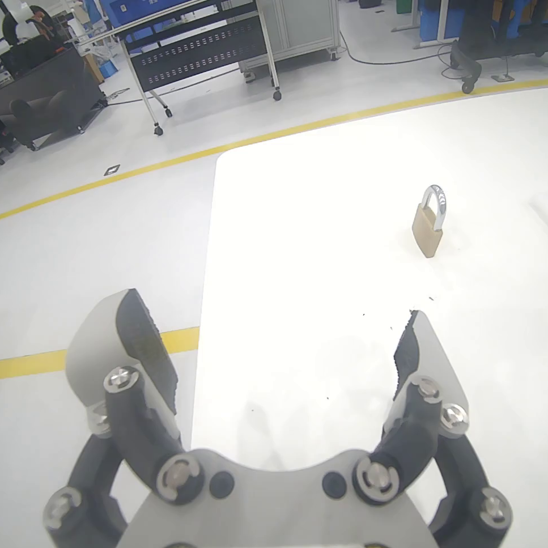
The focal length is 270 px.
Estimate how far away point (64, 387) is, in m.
1.161
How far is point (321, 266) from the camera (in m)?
0.293
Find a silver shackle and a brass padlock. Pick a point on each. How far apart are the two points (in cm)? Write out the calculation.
Silver shackle: at (433, 190), depth ≈ 24.2 cm
Brass padlock: at (428, 225), depth ≈ 25.7 cm
Offset across the image ≈ 2.8 cm
Depth offset = 25.7 - 24.2 = 1.5 cm
Straight-line distance = sqrt(offset across the image^2 + depth offset^2) = sqrt(2.8^2 + 1.5^2) = 3.2 cm
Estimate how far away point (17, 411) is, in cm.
114.0
